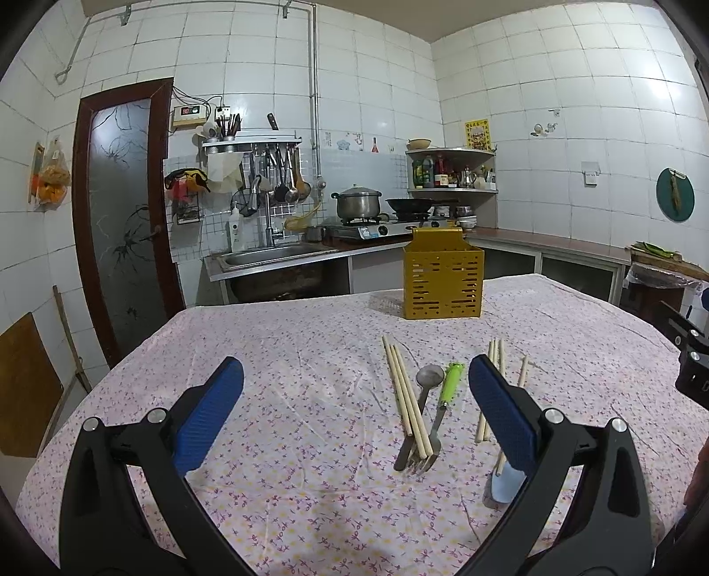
Q: Please estimate how far the surface at x=322, y=84 lies from the surface at x=343, y=367. Answer in cm. Leave out the unit.
A: 192.1
Q: Please report the distance between the lens and the surface at x=230, y=425. Answer in cm. Leave out the unit.
A: 25.5
Q: Say the depth of the surface at x=207, y=356. Answer in cm. Leave out the unit.
A: 39.8
Q: Camera-to-surface at x=209, y=174 range in cm? Leave out the unit.
A: 117.1
